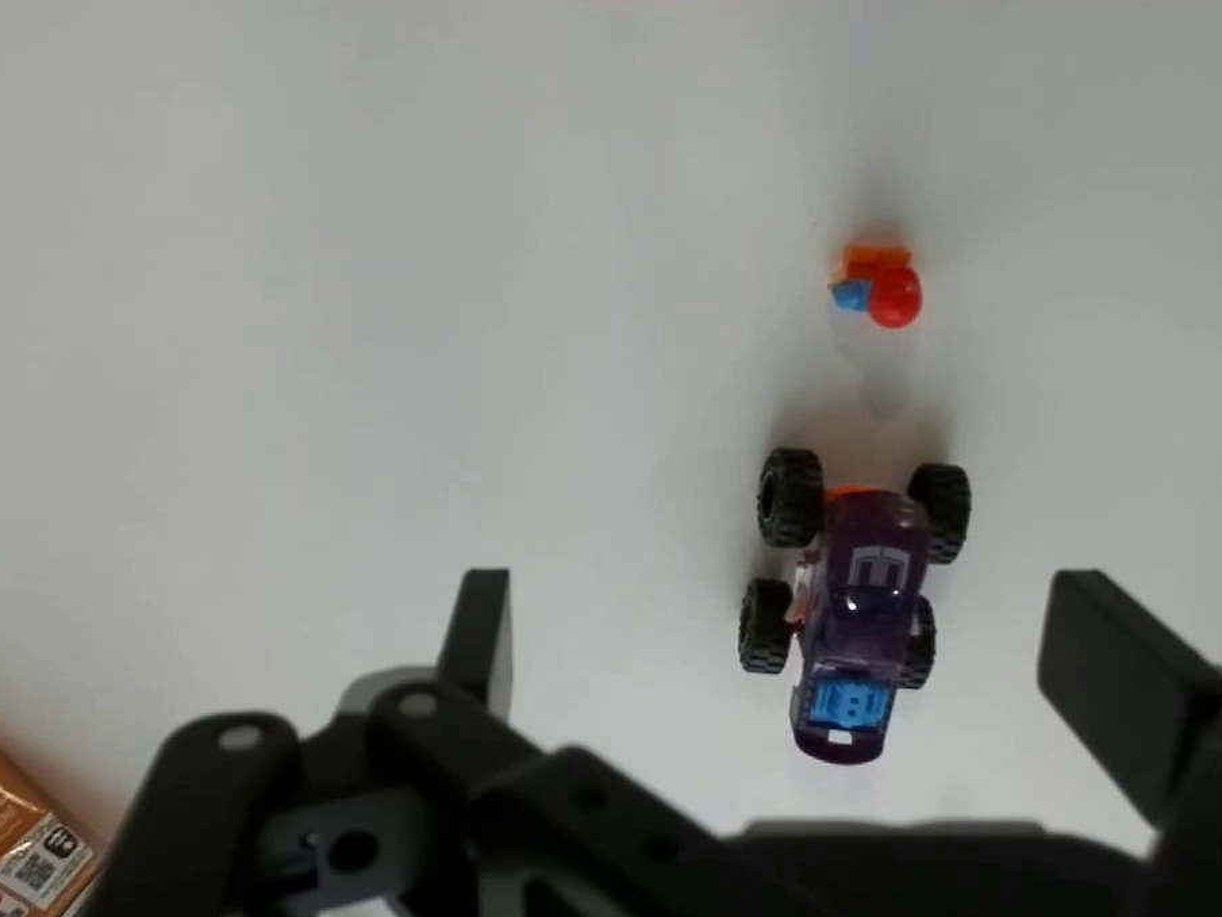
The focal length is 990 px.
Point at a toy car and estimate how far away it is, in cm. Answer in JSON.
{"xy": [868, 532], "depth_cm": 24.2}
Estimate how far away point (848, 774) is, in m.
0.32
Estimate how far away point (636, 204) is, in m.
0.25
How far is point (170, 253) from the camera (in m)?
0.27
